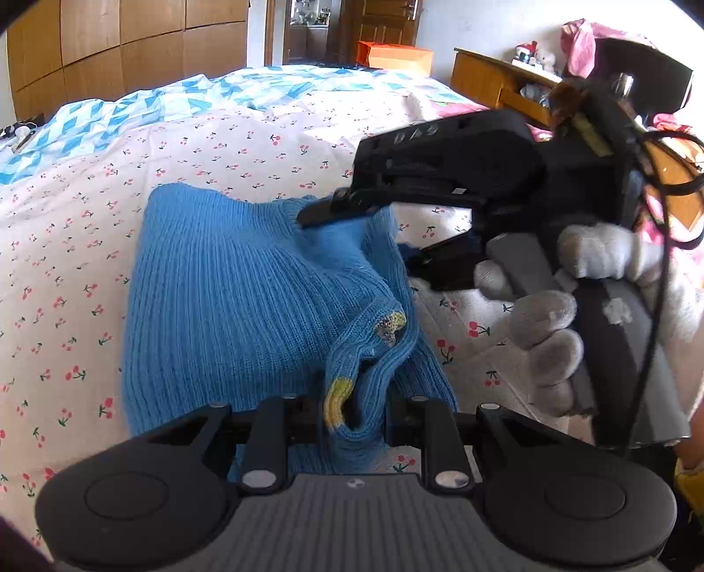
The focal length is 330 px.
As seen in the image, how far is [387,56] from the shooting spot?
92.7 cm

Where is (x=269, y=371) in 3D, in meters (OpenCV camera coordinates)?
(-0.040, 0.030, 0.148)

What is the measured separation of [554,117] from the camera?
0.128m

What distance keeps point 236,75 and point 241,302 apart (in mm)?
996

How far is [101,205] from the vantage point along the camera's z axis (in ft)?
0.958

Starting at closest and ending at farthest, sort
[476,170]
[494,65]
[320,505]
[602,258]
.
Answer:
[320,505] → [602,258] → [476,170] → [494,65]

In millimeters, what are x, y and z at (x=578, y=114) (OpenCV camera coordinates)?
(109, -94, 111)

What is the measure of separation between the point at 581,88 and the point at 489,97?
147.2cm

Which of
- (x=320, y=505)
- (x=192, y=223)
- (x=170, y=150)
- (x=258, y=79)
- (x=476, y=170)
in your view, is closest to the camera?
(x=320, y=505)

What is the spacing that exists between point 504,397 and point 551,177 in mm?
130

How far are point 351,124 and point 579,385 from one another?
0.479 metres

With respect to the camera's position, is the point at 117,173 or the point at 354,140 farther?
the point at 354,140

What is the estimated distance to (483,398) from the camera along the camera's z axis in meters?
0.185

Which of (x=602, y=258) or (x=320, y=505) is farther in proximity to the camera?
(x=602, y=258)

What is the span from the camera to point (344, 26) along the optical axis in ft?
7.505

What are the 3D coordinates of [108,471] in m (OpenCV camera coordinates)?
(-0.054, 0.037, 0.050)

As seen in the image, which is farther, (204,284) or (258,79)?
(258,79)

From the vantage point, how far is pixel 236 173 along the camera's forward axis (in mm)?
340

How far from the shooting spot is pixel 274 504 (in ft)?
0.171

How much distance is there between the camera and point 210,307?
16.4 cm

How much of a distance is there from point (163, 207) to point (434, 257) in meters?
0.211

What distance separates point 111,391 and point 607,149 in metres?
0.296

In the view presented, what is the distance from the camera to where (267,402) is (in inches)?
3.73
